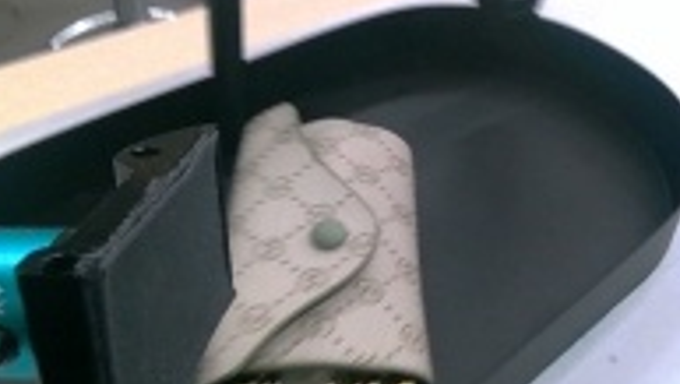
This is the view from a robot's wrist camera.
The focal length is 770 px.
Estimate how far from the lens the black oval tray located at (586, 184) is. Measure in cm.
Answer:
29.5 cm
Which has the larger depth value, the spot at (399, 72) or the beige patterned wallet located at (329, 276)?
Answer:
The spot at (399, 72)
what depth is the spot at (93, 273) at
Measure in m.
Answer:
0.075 m
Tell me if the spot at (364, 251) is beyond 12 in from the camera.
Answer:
No
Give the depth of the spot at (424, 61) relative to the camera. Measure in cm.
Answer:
33.8 cm
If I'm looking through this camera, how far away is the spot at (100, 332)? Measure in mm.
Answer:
76 mm
